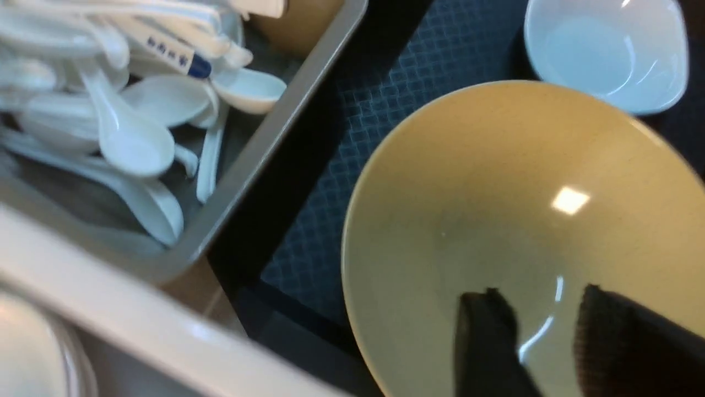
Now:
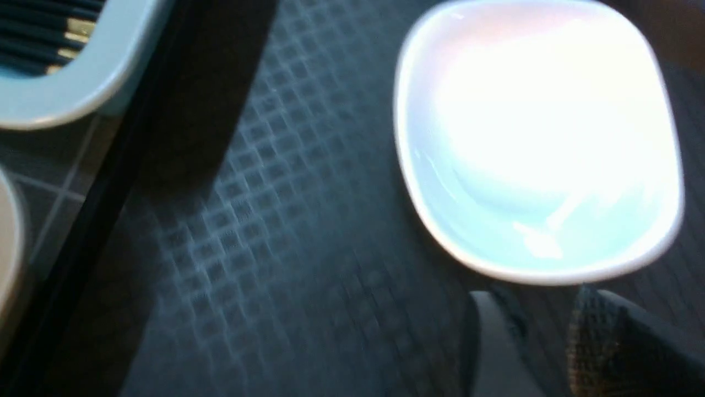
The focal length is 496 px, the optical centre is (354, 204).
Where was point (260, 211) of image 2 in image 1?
[429, 60]
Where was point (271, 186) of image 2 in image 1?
[437, 48]
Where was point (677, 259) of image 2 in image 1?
[689, 129]
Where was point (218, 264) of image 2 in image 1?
[402, 84]
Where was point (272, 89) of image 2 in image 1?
out of view
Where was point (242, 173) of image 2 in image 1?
[421, 38]
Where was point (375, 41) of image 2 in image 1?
out of view
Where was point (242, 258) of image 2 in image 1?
[416, 84]
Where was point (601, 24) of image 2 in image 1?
out of view
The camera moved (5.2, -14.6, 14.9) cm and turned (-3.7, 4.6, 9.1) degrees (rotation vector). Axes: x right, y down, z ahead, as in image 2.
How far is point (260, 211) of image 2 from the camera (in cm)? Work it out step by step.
In image 1: (429, 60)
Lens distortion: small
Corrected for the turn = (429, 60) rotated by (3.7, -4.6, -9.1) degrees = (363, 19)
Parallax in y = 19 - 211 = -192 px
Pixels from centre = 19 - 204 = -185 px
Depth = (focal length · move down - pixels from centre · move ahead) / parallax = (496 · (-14.6) - (-185) · 14.9) / (-192) = (-7241.6 - (-2756.5)) / (-192) = -4485.1 / (-192) = 23.4 cm
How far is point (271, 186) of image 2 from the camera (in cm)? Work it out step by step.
In image 1: (437, 48)
Lens distortion: small
Corrected for the turn = (437, 48) rotated by (3.7, -4.6, -9.1) degrees = (370, 5)
Parallax in y = 5 - 186 = -181 px
Pixels from centre = 5 - 204 = -199 px
Depth = (focal length · move down - pixels from centre · move ahead) / parallax = (496 · (-14.6) - (-199) · 14.9) / (-181) = (-7241.6 - (-2965.1)) / (-181) = -4276.5 / (-181) = 23.6 cm
